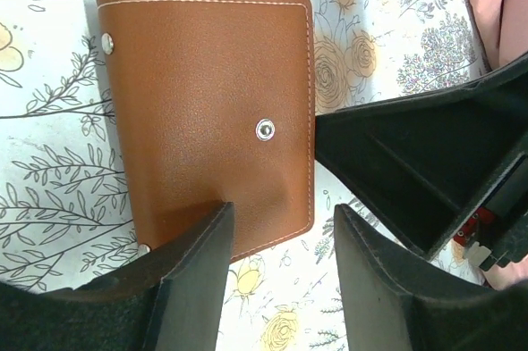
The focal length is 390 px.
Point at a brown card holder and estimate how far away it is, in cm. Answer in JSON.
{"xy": [210, 59], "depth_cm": 13.7}
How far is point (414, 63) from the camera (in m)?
0.290
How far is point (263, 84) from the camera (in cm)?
15.0
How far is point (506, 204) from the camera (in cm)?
14.2
